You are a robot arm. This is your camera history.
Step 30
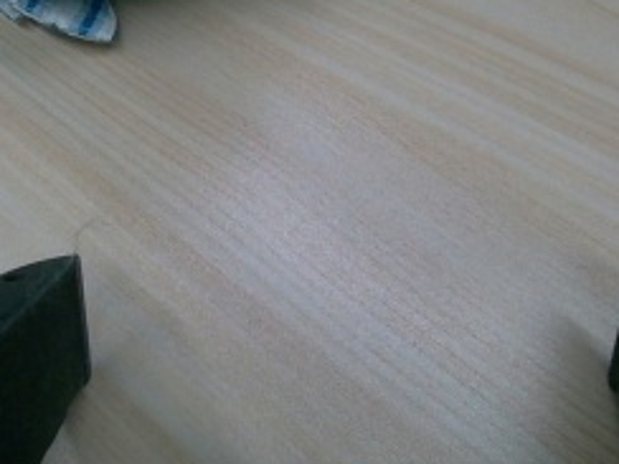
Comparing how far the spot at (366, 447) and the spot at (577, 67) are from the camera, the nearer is the spot at (366, 447).
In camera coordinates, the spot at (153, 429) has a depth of nine centimetres.
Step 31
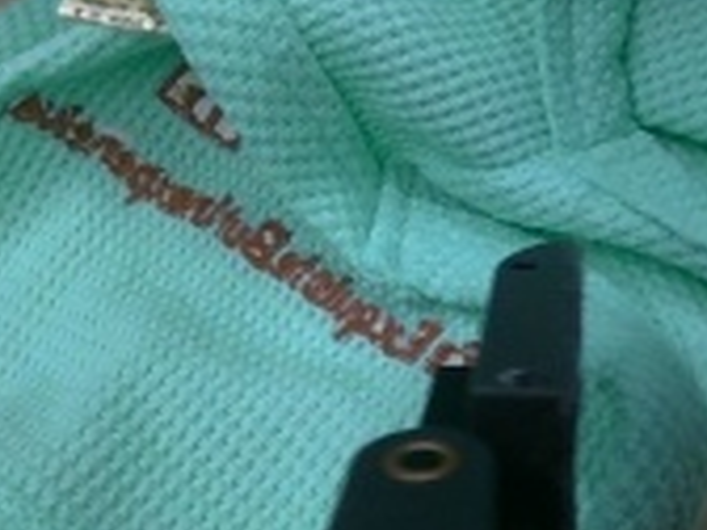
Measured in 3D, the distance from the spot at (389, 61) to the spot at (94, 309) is six centimetres.
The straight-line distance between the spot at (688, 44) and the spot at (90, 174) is ten centimetres.
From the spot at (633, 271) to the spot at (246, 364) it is six centimetres.
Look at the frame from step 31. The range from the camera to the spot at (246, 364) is thirteen centimetres.
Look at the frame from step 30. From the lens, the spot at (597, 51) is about fourteen centimetres away.
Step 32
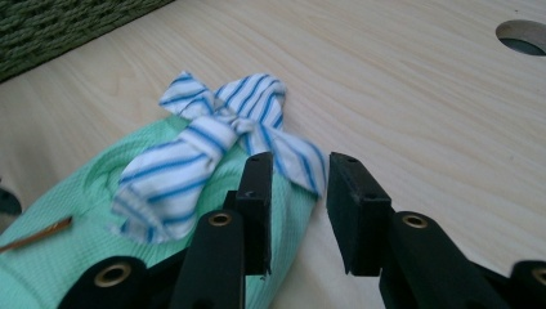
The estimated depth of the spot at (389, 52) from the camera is twenty-three centimetres.
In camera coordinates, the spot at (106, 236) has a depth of fifteen centimetres.
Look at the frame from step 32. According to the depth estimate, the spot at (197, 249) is six centimetres from the camera.
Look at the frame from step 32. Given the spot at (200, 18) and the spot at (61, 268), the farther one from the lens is the spot at (200, 18).
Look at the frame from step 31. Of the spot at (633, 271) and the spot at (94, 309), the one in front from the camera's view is the spot at (633, 271).
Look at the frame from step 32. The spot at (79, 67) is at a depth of twenty-five centimetres.
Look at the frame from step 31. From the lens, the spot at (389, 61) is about thirteen centimetres away.
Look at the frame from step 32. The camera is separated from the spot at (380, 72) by twenty-two centimetres.
